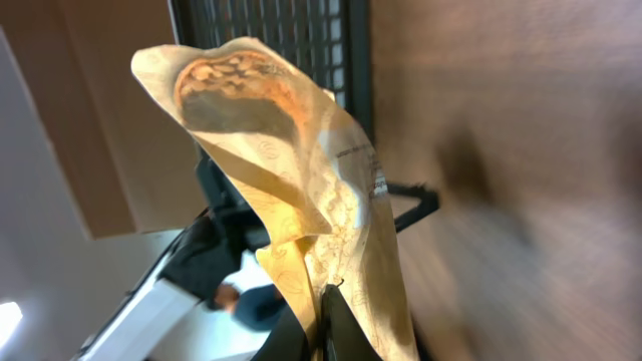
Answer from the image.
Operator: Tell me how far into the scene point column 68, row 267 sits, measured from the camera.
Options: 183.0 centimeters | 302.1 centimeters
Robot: 302.1 centimeters
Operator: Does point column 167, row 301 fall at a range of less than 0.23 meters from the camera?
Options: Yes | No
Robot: No
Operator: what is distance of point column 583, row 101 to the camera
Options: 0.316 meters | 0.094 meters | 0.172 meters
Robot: 0.172 meters
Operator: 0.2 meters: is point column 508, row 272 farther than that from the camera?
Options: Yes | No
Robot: Yes
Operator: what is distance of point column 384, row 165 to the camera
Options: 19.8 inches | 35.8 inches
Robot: 19.8 inches
